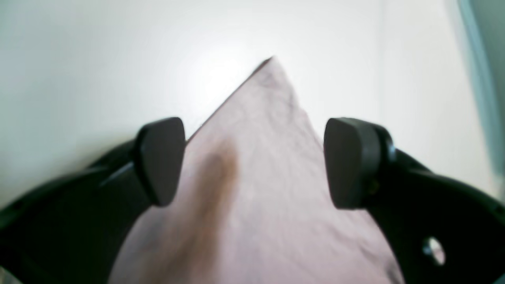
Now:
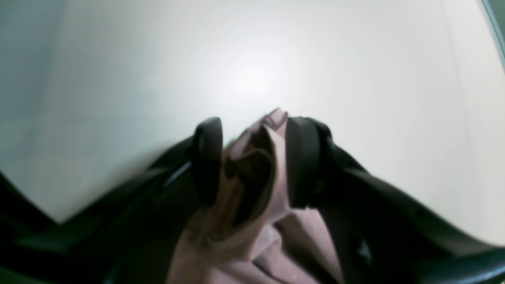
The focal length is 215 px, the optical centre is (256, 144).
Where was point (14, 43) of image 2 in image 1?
out of view
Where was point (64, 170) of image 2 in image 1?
out of view
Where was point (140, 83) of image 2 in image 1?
out of view
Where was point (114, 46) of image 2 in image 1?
out of view
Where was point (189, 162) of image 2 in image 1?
on the gripper
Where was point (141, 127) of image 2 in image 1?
out of view
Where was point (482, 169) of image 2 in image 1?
hidden
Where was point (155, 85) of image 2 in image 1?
out of view
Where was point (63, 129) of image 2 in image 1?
out of view
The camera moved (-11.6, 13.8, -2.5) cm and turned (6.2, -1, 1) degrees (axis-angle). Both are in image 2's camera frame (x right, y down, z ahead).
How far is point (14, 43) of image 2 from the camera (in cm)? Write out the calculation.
In image 1: out of view, so can't triangulate
Estimated depth ≈ 10.7 cm
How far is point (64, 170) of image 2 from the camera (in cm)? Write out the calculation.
In image 1: out of view, so can't triangulate
Estimated depth ≈ 11.3 cm
